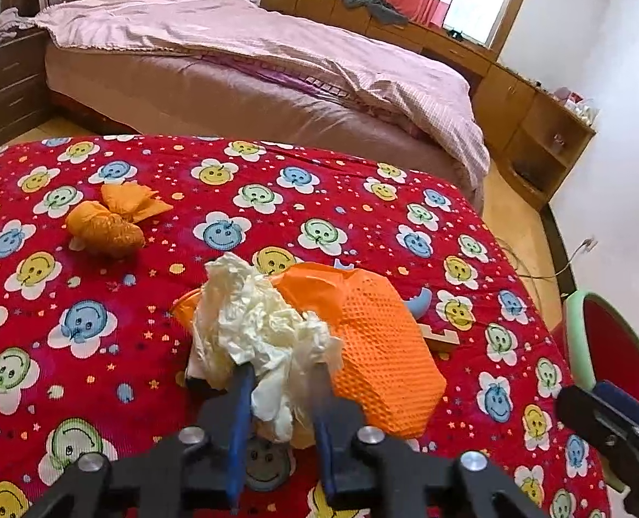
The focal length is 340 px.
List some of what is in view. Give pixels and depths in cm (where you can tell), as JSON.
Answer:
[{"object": "nightstand", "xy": [5, 88]}, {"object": "orange mesh cloth", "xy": [378, 351]}, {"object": "tied orange bag", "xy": [109, 230], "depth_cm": 17.0}, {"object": "crumpled cream plastic wad", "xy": [263, 323], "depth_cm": 12.2}, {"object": "red flowered table cover", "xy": [16, 362], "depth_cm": 11.4}]

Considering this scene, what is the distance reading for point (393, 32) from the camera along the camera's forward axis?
2513 millimetres

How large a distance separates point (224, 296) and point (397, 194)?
0.255 metres

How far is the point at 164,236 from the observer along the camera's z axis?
20.7cm

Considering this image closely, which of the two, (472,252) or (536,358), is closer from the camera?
(536,358)

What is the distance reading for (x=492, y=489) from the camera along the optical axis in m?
0.054

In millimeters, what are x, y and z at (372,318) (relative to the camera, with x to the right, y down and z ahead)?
(26, 28, 159)

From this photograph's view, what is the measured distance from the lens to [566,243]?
1631 mm

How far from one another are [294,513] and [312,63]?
97.3 centimetres

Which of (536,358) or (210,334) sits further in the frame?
(536,358)

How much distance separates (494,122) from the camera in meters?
2.495

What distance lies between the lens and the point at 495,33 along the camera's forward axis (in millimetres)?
2424

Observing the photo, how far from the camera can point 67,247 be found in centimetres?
17.6

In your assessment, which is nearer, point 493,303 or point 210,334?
point 210,334

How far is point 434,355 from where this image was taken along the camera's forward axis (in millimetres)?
206

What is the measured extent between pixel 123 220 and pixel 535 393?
0.322 metres

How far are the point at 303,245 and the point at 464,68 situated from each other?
10.177 feet

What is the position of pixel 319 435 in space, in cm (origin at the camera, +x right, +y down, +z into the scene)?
(0.1, 4.6, 7.9)
